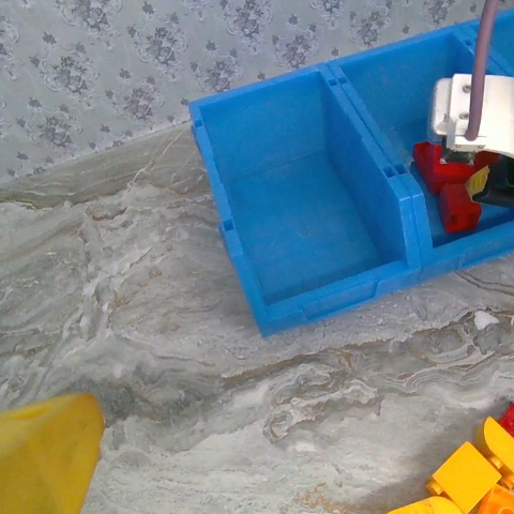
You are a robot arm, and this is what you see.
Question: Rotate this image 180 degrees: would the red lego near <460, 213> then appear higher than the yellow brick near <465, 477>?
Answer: No

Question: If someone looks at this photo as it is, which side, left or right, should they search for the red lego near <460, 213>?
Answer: Right

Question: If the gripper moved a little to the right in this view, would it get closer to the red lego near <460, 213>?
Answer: Yes

